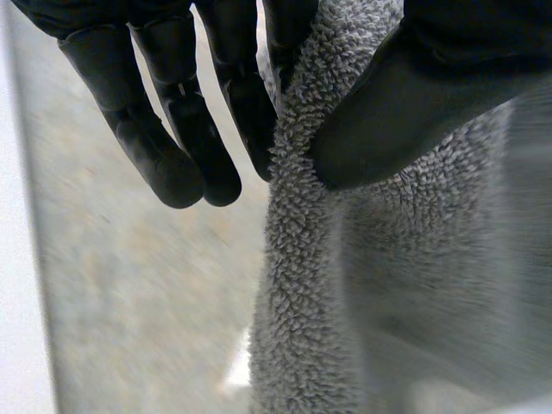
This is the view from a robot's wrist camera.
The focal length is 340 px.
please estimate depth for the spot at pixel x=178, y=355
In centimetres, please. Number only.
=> 55.3
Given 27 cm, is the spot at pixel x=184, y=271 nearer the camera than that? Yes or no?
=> No
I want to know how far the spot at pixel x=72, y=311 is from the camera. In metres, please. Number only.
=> 0.566
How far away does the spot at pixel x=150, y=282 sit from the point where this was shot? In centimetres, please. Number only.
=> 57.0
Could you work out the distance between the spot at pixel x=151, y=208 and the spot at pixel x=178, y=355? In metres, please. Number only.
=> 0.252
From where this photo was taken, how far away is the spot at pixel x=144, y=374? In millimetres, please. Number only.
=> 550
